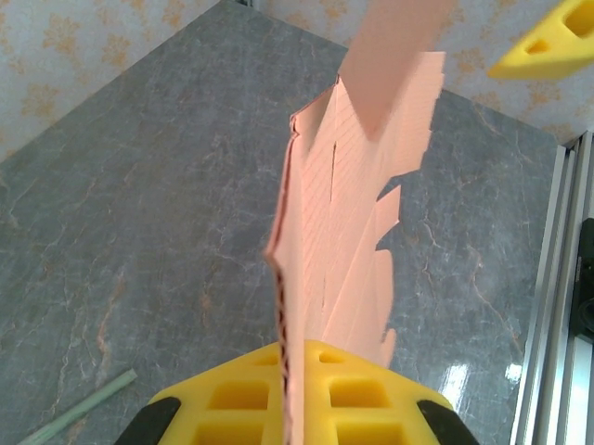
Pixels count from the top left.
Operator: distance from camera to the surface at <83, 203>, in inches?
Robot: The surface at <83, 203> sits about 18.4 inches away.
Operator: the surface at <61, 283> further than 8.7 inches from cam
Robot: yep
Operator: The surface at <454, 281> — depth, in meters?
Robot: The camera is 0.470 meters from the surface at <454, 281>.
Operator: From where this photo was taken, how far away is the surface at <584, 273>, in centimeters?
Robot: 48.7 centimeters from the camera.
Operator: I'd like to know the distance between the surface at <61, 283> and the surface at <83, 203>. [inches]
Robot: It comes to 4.3 inches.
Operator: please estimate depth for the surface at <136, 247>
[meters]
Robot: It's about 0.445 meters away.
